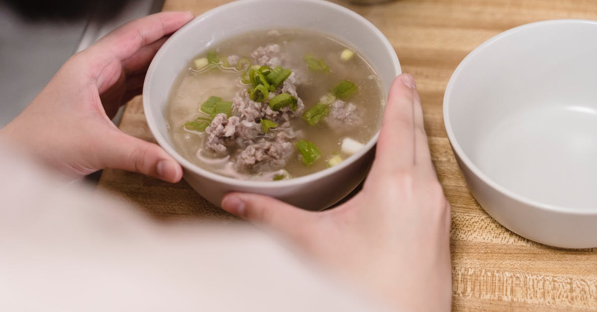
Query: Along whichever side is longest, how long is the soup?
Result: The true length of the soup, not its pixel size, is 13.8 centimetres.
Query: What's the camera depth reading for the soup?
Result: The estimated depth of the soup from the camera is 48.5 centimetres.
